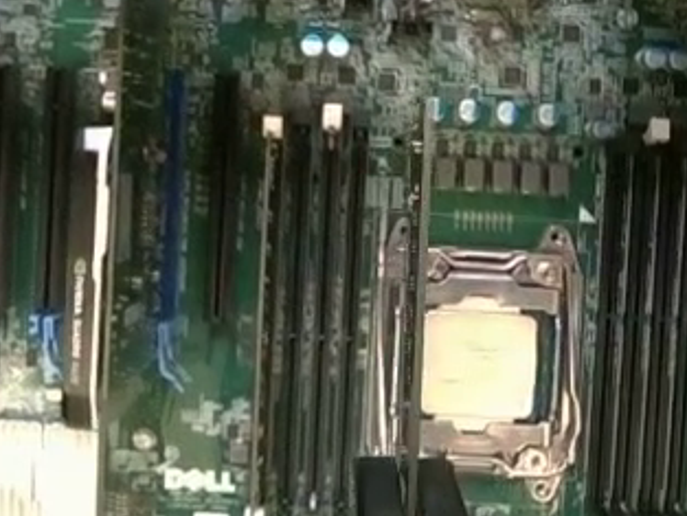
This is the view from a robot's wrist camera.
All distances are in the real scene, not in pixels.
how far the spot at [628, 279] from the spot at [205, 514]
~179 millimeters
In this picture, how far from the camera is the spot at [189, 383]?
~323 millimeters
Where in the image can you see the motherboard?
[516, 53]
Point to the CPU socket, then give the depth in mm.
[483, 352], 315 millimeters
